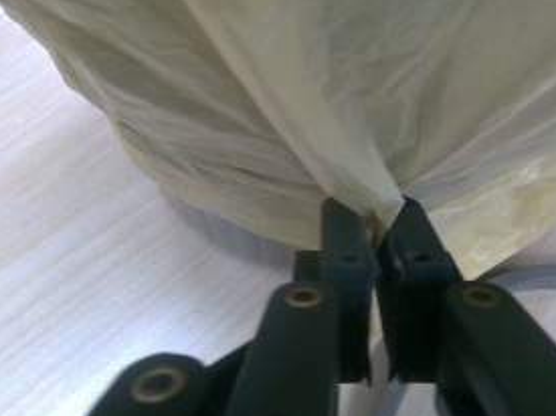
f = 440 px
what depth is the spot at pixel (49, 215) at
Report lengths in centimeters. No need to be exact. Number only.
21
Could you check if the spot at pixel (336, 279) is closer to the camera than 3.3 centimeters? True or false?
False.
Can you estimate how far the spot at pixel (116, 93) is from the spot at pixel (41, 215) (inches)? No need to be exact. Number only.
5
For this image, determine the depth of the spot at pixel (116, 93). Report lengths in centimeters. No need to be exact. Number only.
12
